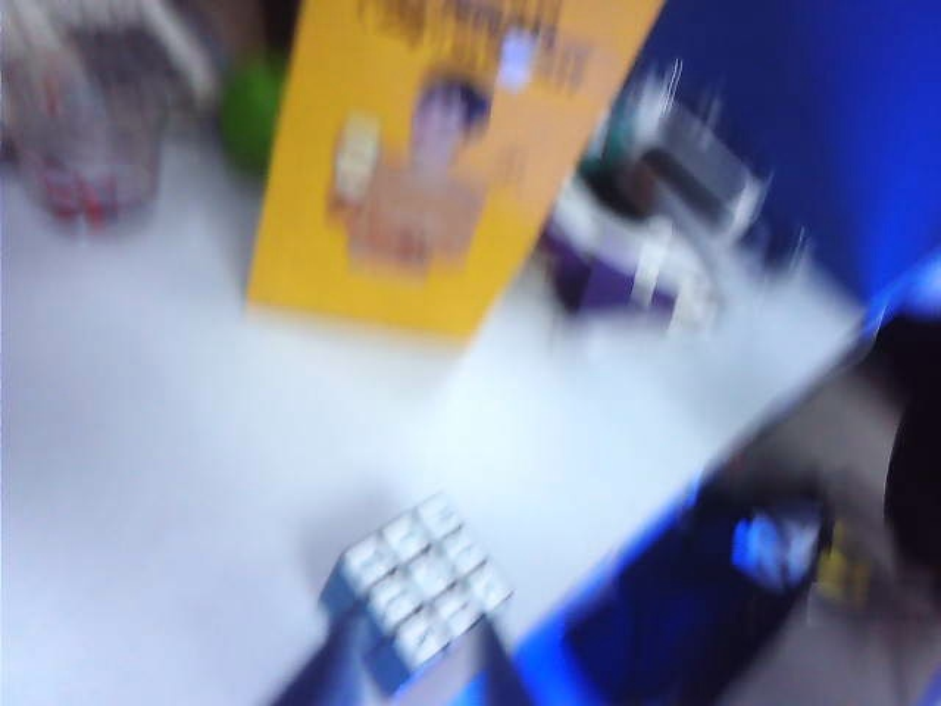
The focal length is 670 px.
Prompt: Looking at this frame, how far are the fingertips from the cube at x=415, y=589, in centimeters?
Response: 20.3 cm

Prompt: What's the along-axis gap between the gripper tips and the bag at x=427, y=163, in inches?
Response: 11.3 in

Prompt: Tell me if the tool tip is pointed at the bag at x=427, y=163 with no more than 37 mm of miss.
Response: yes

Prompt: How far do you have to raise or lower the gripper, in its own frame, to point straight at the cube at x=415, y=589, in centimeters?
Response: down 14.8 cm

